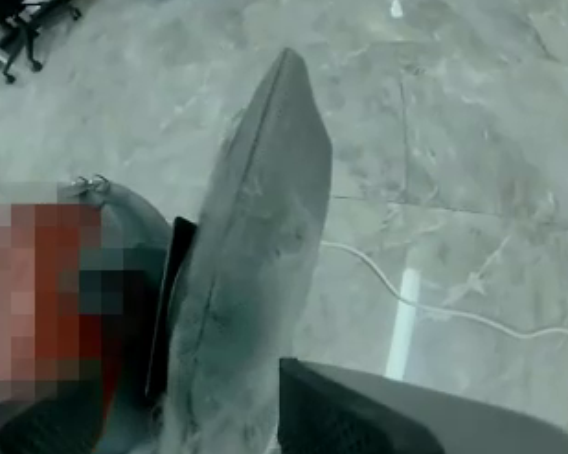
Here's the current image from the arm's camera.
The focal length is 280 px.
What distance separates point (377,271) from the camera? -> 0.501 metres
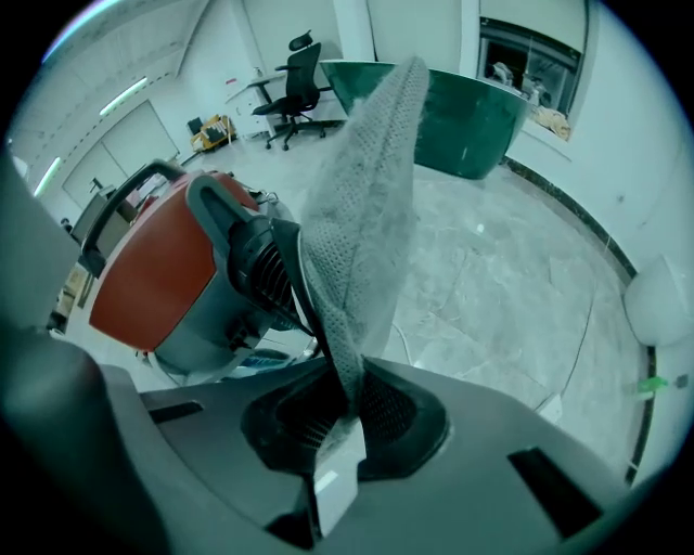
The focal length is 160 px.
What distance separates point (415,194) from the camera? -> 0.706 metres
